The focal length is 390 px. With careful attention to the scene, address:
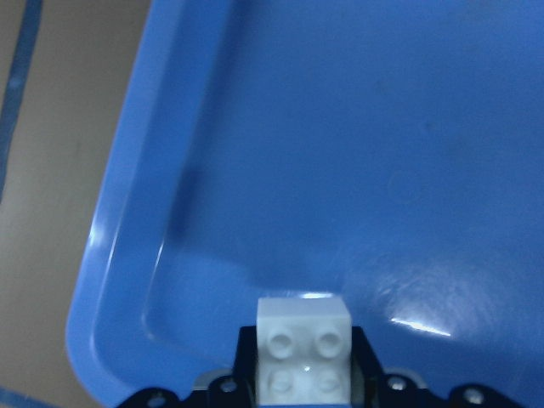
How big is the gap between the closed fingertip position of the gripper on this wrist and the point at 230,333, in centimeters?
5.8

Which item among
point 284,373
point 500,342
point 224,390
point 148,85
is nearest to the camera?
point 224,390

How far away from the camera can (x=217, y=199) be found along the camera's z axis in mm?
198

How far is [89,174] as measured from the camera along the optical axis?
21.2 cm

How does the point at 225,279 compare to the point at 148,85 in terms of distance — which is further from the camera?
the point at 225,279

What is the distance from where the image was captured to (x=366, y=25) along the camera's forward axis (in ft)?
0.605

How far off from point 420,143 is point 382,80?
0.114 feet

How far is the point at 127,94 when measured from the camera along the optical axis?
175mm

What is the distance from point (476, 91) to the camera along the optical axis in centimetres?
18.3

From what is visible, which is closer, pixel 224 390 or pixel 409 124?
pixel 224 390

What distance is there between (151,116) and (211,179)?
1.62 inches

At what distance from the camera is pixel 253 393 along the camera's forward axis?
0.122 metres

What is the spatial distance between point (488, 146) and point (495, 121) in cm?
1.2

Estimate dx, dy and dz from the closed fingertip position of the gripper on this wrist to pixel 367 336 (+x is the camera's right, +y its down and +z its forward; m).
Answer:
(0.035, 0.009, 0.040)

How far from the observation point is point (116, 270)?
18.8 cm

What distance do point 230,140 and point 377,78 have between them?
0.250 ft

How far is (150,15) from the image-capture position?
6.78 inches

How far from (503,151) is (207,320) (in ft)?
0.550

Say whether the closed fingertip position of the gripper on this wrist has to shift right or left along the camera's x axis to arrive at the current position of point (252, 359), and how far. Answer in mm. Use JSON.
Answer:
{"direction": "left", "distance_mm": 20}

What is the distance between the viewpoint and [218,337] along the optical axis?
206 mm

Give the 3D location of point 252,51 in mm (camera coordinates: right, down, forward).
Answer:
(-11, -74, 190)

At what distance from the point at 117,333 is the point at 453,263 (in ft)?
0.559

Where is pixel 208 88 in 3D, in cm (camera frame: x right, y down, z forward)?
(-3.3, -5.6, 19.3)

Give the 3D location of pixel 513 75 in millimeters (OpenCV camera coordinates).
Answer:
(110, -59, 182)

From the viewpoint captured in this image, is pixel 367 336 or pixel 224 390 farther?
pixel 367 336

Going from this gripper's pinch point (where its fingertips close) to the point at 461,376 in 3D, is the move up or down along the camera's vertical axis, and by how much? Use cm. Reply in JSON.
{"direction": "down", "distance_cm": 2.9}

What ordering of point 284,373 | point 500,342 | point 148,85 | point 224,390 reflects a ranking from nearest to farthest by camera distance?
1. point 224,390
2. point 284,373
3. point 148,85
4. point 500,342
